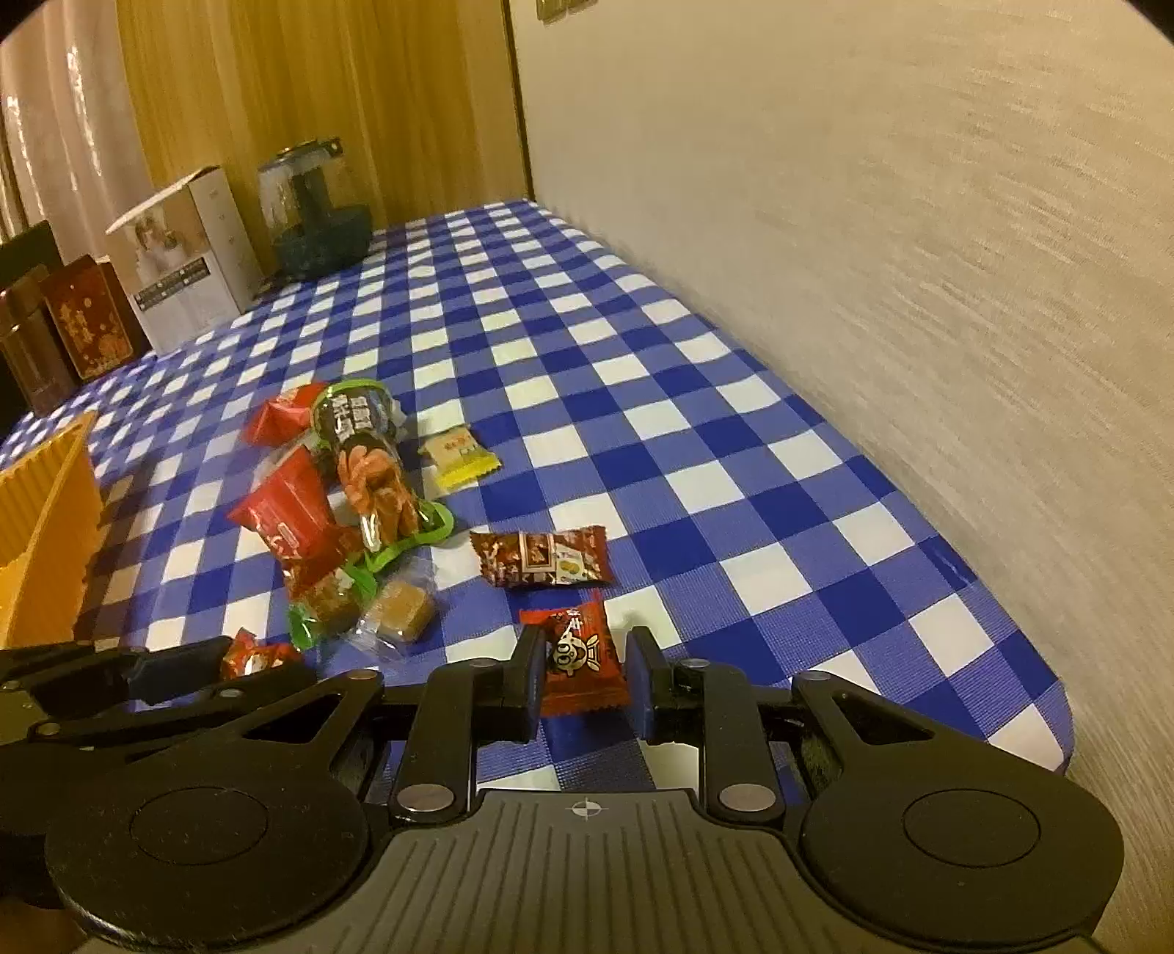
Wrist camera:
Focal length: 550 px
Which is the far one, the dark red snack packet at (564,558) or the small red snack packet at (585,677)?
dark red snack packet
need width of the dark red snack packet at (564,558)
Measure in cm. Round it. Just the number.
2
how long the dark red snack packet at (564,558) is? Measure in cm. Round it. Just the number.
5
